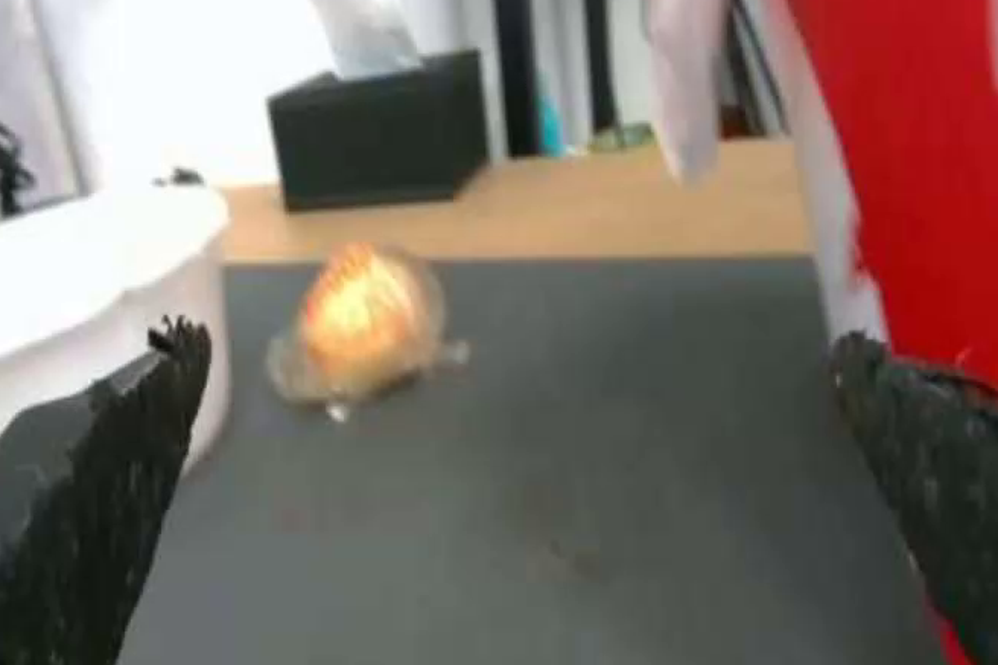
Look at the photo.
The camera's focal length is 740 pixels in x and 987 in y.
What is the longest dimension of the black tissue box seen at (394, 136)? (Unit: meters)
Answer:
0.221 meters.
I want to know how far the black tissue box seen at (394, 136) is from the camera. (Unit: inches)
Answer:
About 28.8 inches from the camera.
